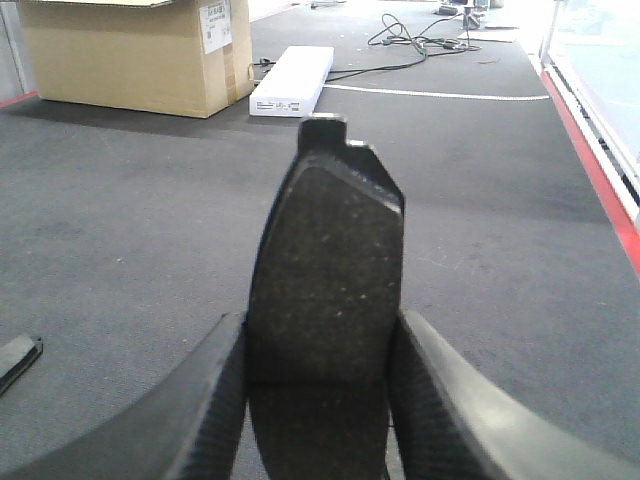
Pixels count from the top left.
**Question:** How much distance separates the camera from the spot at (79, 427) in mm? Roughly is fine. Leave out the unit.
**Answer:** 403

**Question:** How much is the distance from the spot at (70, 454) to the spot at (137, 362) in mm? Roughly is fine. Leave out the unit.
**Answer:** 435

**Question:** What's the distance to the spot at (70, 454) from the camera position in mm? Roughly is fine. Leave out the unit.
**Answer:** 64

